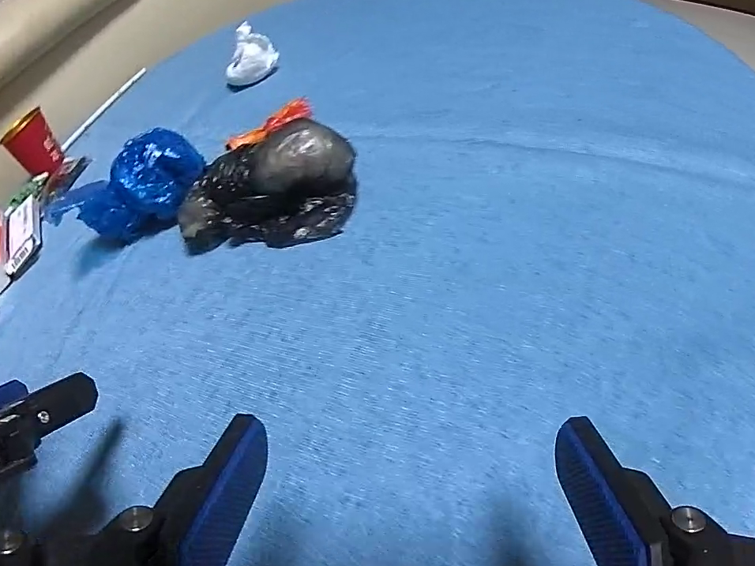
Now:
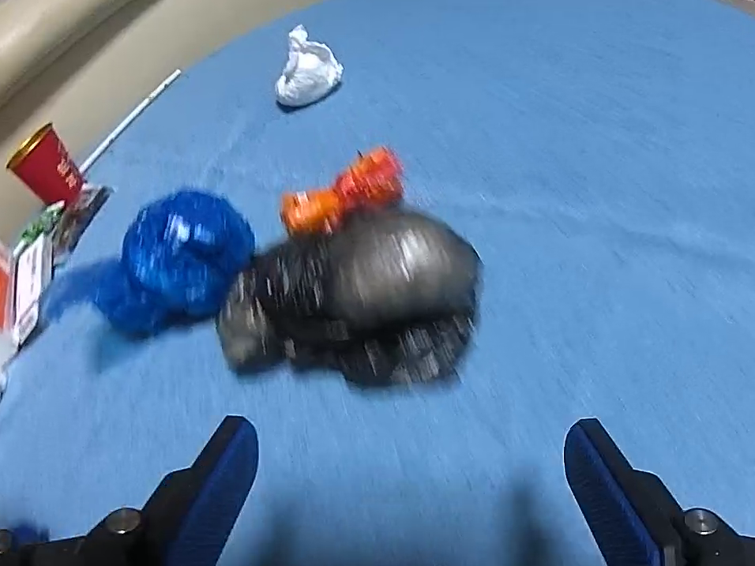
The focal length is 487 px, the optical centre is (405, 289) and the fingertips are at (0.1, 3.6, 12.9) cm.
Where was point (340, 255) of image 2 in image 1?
[261, 149]
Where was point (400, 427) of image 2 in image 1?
[300, 262]
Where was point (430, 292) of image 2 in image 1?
[318, 164]
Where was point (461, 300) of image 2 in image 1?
[341, 173]
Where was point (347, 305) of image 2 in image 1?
[264, 179]
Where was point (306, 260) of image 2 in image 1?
[240, 158]
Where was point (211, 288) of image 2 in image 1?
[175, 196]
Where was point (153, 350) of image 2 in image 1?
[128, 251]
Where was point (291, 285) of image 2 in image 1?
[229, 173]
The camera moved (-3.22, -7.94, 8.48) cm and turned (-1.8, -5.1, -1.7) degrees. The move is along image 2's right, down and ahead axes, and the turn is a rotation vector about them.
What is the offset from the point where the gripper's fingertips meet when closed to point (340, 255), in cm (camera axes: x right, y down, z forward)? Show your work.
In image 1: (261, 149)
Lens distortion: too large to triangulate
Estimated depth ≈ 18.4 cm
Right of the camera = (x - centre x) × depth / focal length = (340 - 405) × 18.4 / 487 = -2.5 cm
Down from the camera = (y - centre y) × depth / focal length = (255 - 289) × 18.4 / 487 = -1.3 cm
From the fingertips = (right, down, depth) - fingertips = (-2.5, -1.3, 18.4) - (0.1, 3.6, 12.9) = (-2.6, -4.9, 5.5) cm
Is that point where the fingertips would close? no
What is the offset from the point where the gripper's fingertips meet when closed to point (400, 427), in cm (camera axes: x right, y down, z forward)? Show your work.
In image 1: (300, 262)
Lens distortion: small
With the camera's turn undone = (300, 262) rotated by (1.8, 5.1, 1.7) degrees = (345, 245)
Shift in y = 245 - 427 = -182 px
Pixels from centre = 245 - 289 = -44 px
Depth = (focal length × move down - pixels from centre × move ahead) / shift = (487 × (-7.94) - (-44) × 8.48) / (-182) = (-3866.78 - (-373.12)) / (-182) = -3493.66 / (-182) = 19.2 cm
Right of the camera ≈ -0.2 cm
Down from the camera ≈ 5.6 cm
From the fingertips = (right, down, depth) - fingertips = (-0.2, 5.6, 19.2) - (0.1, 3.6, 12.9) = (-0.3, 2.0, 6.3) cm
Is that point where the fingertips would close? no
